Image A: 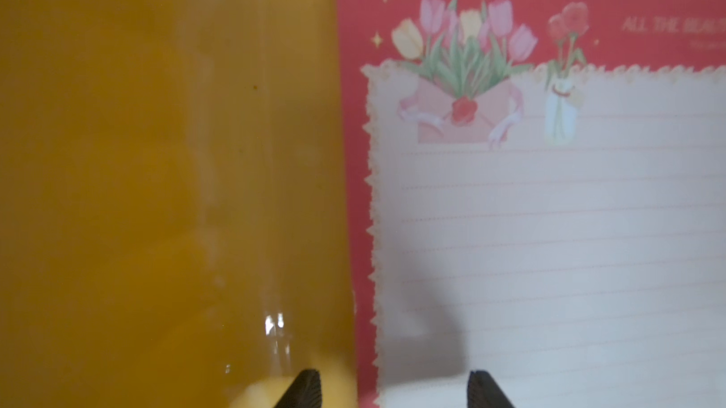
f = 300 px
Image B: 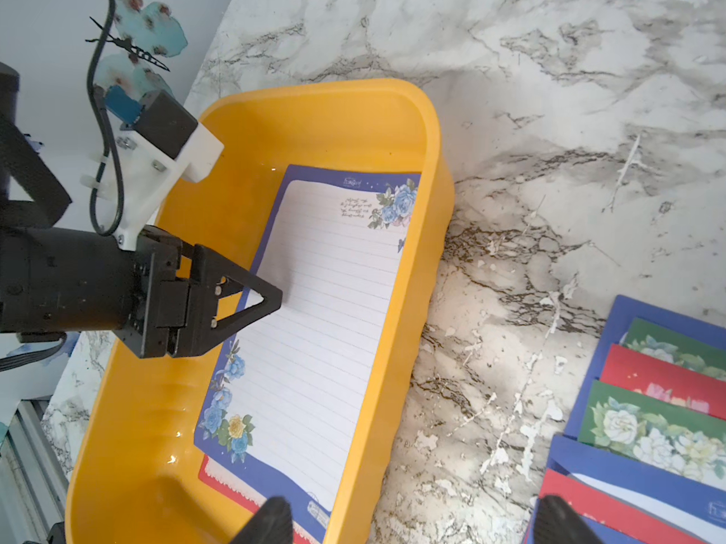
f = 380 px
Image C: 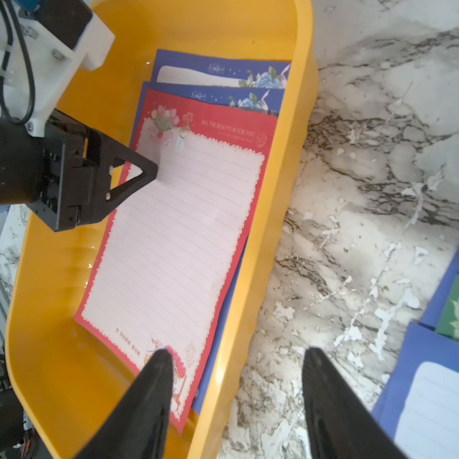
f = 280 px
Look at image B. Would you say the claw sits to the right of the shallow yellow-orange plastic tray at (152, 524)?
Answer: yep
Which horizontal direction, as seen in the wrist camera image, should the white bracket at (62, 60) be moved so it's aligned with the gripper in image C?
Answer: right
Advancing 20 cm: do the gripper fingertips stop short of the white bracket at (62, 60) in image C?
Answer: nope
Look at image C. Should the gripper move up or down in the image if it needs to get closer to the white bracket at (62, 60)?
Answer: up
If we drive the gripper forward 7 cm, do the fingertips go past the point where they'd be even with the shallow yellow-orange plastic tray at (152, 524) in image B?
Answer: nope
